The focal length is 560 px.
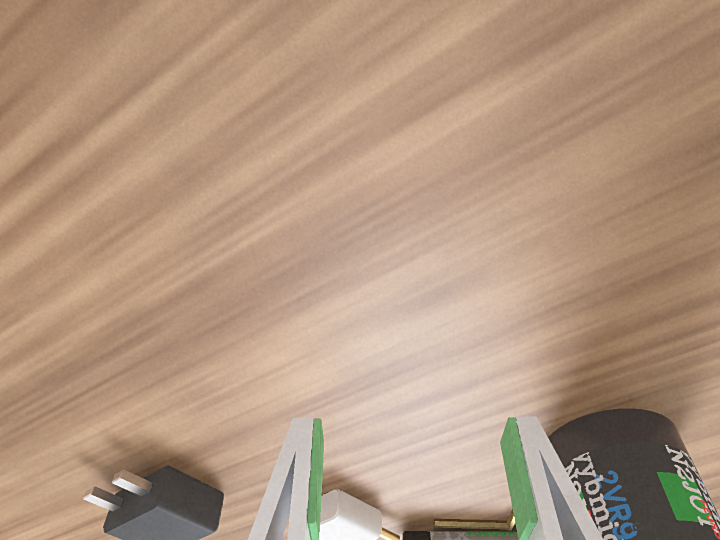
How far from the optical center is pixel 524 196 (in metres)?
0.155

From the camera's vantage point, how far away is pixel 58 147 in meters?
0.146

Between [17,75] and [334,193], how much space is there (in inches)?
3.20

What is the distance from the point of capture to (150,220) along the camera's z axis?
161mm

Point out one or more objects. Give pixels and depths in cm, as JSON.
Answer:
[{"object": "charger", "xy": [159, 506], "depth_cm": 23.5}, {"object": "plug", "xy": [350, 519], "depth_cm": 25.5}, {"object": "hex key", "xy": [476, 523], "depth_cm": 27.9}]

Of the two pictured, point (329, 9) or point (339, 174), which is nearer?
point (329, 9)

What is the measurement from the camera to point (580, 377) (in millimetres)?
207

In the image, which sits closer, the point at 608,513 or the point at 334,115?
the point at 334,115

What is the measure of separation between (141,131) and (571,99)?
0.352 feet

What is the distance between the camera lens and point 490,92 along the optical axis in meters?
0.135

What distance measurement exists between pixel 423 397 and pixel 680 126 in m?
0.126

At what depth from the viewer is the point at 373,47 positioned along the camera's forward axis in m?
0.129

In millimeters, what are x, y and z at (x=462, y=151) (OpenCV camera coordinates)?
(27, -31, 146)

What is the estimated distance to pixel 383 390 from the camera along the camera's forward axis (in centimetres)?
21.3

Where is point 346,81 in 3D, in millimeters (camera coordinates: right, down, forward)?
(-3, -45, 134)

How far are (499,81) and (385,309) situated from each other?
0.081m

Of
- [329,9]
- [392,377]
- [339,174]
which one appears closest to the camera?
[329,9]

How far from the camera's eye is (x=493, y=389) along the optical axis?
21.2 centimetres
